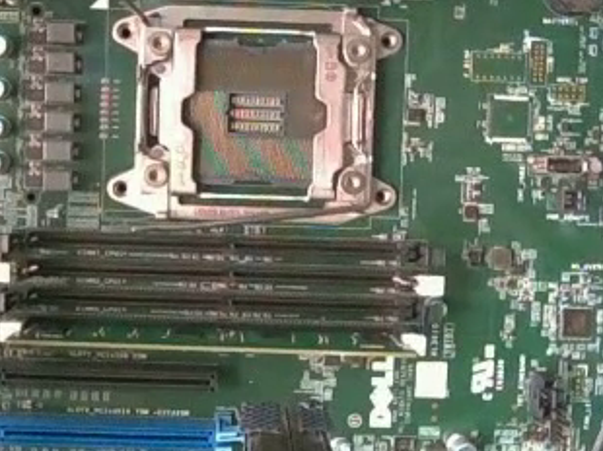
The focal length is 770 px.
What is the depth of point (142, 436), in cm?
27.4
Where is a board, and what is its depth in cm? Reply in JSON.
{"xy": [510, 123], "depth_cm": 28.0}
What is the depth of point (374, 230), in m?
0.280
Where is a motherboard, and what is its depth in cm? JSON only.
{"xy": [209, 152], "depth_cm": 27.5}
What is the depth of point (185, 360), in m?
0.282
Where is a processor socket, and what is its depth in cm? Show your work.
Pixel: (255, 96)
Edges: (137, 110), (373, 118)
Apparent size = √((373 - 137)² + (118 - 110)²) = 236 px
True size ≈ 8.4 cm
Distance = focal length · true size / apparent size = 770 · 8.4 / 236 = 27.4 cm
